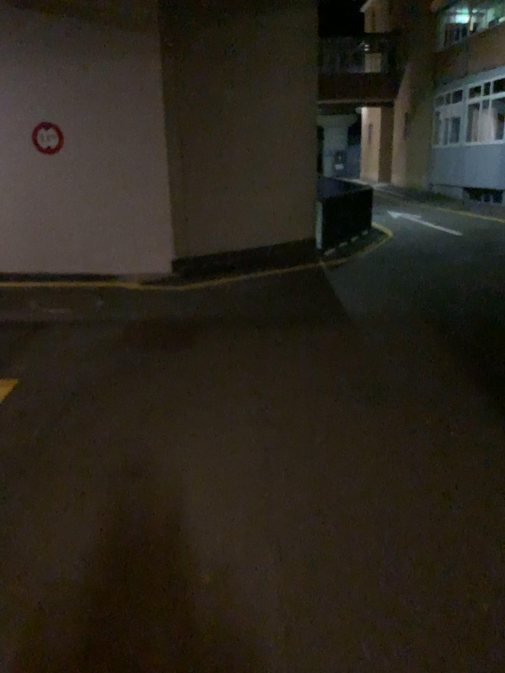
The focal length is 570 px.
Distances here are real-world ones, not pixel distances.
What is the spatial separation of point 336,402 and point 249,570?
165 centimetres

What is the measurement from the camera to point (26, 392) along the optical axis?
3854 millimetres

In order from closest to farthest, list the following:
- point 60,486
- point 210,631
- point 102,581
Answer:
point 210,631 < point 102,581 < point 60,486

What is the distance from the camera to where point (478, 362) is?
4.23 metres

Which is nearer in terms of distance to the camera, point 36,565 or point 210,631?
point 210,631

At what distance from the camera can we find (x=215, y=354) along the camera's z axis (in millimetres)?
4582

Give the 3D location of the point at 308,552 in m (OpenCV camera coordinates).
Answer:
(0.22, 0.88, 2.24)

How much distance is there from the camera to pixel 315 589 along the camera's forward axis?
2047 mm

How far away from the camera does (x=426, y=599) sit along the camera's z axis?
1983 millimetres

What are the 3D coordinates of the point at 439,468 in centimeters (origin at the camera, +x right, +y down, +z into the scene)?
(93, 69, 281)

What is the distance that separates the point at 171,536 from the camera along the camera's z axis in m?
2.34

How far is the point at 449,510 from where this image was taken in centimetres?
248

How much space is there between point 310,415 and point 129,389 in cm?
129

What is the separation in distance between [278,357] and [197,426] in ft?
4.28

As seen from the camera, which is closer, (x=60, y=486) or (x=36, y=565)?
(x=36, y=565)

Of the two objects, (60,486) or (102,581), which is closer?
(102,581)

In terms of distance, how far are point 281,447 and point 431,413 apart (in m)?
1.00

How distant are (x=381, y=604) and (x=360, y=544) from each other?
329 millimetres

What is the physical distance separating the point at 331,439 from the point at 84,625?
1658 millimetres

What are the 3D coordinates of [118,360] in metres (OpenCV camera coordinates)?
(-1.05, 0.24, 4.45)

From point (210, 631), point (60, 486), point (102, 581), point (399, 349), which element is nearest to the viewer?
point (210, 631)

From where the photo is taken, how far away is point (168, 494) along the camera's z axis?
2.64 metres

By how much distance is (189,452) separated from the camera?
9.97 feet
